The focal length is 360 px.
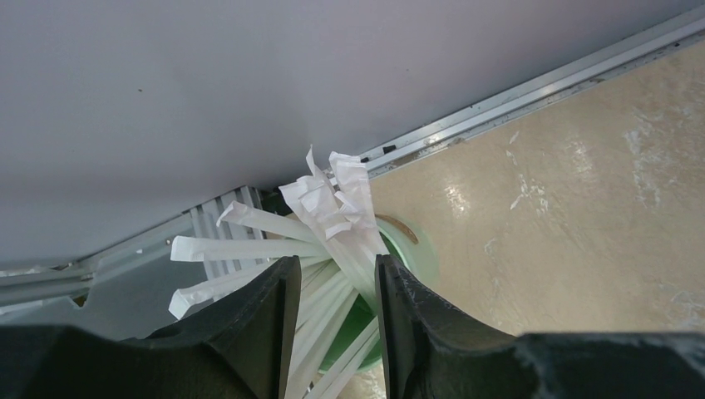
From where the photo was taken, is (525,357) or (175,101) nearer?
(525,357)

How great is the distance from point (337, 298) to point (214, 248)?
0.093 meters

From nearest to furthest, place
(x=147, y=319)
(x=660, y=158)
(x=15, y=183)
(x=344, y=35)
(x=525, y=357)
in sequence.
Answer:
(x=525, y=357) < (x=344, y=35) < (x=15, y=183) < (x=660, y=158) < (x=147, y=319)

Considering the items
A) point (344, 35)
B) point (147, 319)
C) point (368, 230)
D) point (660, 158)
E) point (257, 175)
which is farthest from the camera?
point (147, 319)

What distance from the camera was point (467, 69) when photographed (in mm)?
317

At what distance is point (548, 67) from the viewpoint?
35.9 centimetres

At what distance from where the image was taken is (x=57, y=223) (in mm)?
350

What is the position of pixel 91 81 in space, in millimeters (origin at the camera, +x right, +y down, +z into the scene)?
(-139, -63, 184)

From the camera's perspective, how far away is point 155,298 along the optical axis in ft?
1.536

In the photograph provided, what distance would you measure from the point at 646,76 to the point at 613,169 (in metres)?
0.088

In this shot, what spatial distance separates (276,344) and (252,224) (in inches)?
4.64

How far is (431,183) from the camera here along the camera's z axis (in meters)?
0.373

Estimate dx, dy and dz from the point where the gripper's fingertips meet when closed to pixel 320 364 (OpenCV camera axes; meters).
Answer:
(-0.016, 0.077, 0.077)

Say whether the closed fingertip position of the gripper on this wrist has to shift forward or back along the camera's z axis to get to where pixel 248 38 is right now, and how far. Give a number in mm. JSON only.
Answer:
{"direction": "forward", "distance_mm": 44}

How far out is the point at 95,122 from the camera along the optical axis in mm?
219

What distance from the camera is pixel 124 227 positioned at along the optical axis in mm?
436

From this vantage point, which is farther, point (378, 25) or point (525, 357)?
point (378, 25)

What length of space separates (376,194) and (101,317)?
0.425m

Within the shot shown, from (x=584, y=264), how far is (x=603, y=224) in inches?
1.60

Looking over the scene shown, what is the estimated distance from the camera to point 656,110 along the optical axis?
1.039 ft

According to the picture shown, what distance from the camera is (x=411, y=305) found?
0.093 meters

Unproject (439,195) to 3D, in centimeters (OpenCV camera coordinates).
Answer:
(8.4, -0.7, 36.9)

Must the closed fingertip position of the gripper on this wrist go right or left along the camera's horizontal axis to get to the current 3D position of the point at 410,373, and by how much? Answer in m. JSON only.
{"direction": "right", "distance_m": 0.020}

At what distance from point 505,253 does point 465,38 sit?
201 mm

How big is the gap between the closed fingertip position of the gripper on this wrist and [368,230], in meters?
0.037

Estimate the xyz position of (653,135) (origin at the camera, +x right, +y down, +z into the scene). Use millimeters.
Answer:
(265, -61, 316)

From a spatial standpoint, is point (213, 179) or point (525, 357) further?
point (213, 179)
